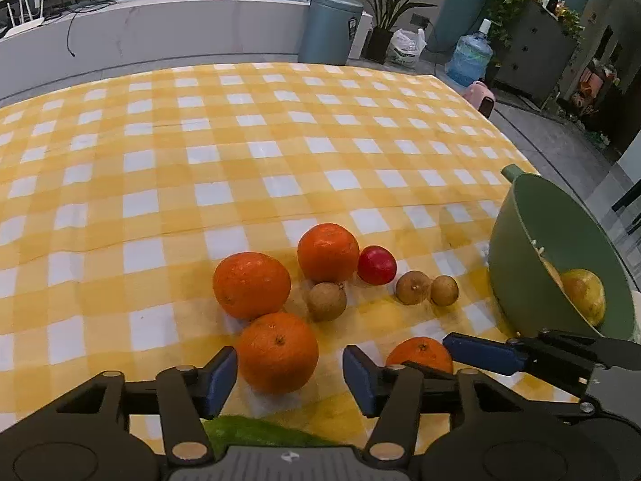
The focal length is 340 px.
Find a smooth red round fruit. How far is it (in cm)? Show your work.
Position in the image: (377, 264)
Edges: (377, 245), (377, 285)
Size in pixels = 285 - 245 = 40 px
True size ~ 3.0 cm
Distance from the camera = focal length * true size / size in pixels = 340 * 3.0 / 40 = 25.5 cm
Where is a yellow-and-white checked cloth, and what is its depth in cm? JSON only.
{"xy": [207, 162], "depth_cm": 30.0}
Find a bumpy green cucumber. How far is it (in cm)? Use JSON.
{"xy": [257, 430], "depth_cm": 15.3}
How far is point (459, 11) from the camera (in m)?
1.689
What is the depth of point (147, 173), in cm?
28.0
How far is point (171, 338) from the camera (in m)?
0.203
